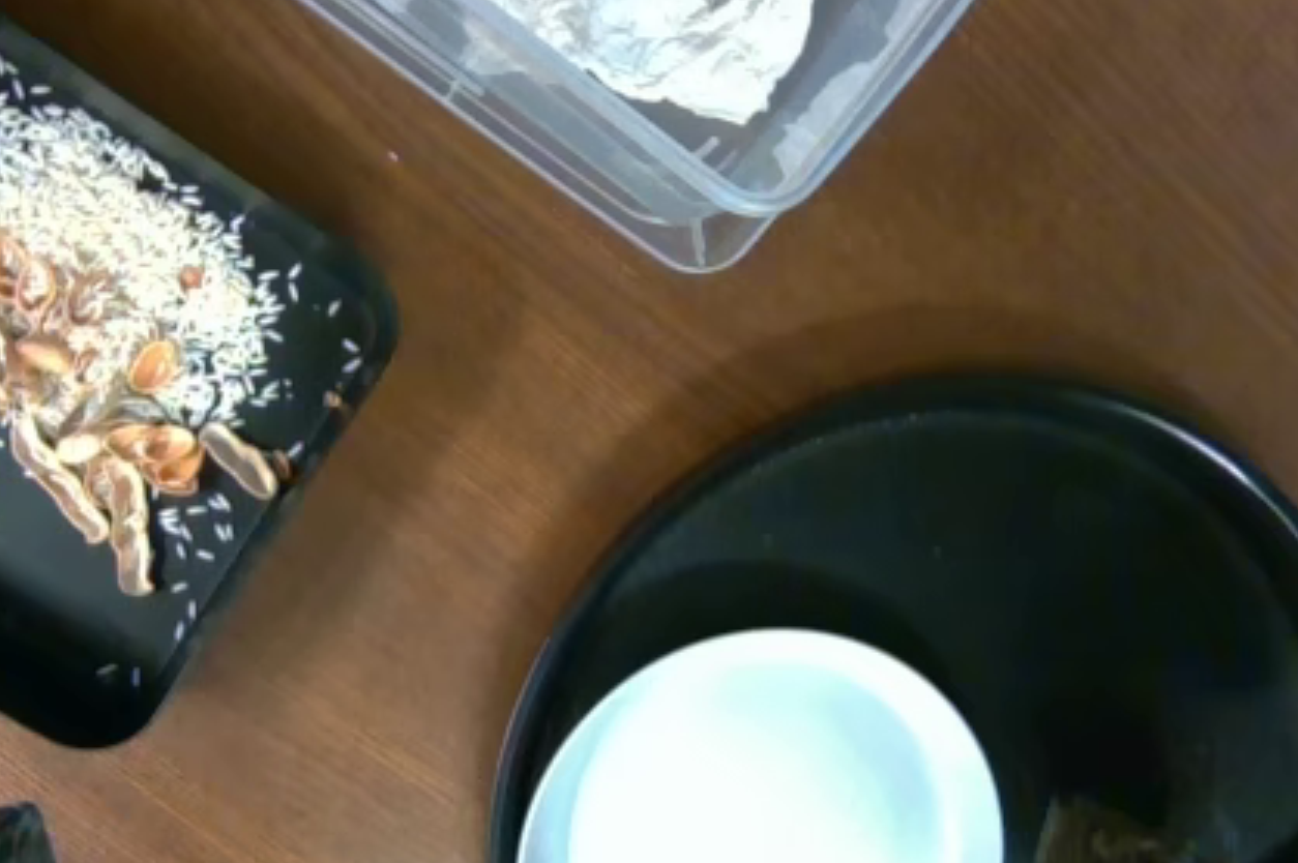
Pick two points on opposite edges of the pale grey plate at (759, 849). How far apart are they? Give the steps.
True size ≈ 18.6 cm
Edge pixels: (520, 841), (1004, 841)
Apparent size = 1004 - 520 = 484 px
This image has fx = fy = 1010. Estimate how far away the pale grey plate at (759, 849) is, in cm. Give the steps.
Distance = focal length × true size / apparent size = 1010 × 18.6 / 484 = 38.8 cm
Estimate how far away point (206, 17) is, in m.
0.342
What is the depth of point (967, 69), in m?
0.374
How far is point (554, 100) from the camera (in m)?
0.347
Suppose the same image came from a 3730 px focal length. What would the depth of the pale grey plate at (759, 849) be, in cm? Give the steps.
Distance = focal length × true size / apparent size = 3730 × 18.6 / 484 = 143.3 cm
